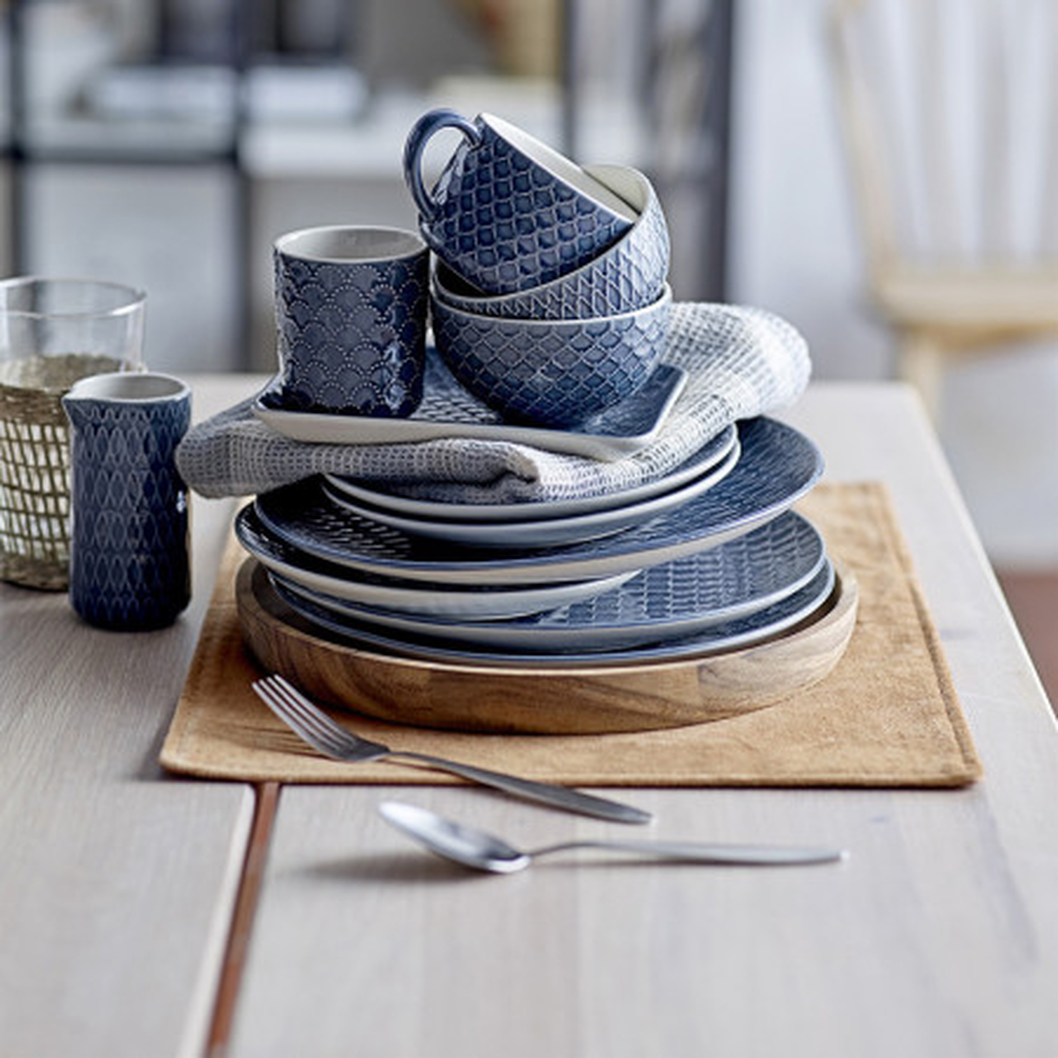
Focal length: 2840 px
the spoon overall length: 0.7 ft
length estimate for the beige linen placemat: 1.2 ft
